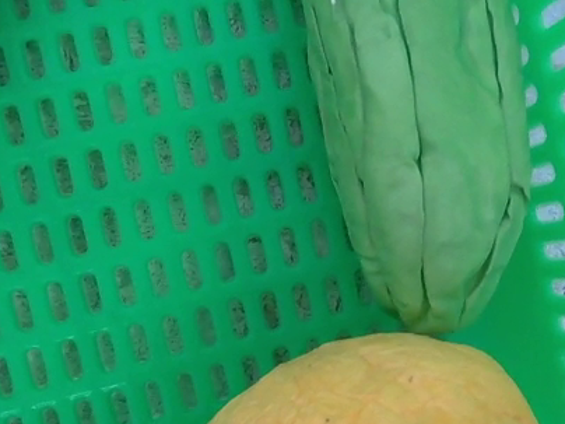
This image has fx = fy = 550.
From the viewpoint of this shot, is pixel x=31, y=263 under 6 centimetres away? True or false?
False.
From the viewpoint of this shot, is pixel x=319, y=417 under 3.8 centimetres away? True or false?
False.
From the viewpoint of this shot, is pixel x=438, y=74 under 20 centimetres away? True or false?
True.
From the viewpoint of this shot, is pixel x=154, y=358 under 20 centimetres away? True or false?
True.
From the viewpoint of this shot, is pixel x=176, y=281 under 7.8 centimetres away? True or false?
False.
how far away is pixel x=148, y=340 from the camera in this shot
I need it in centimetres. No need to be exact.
About 11 centimetres.
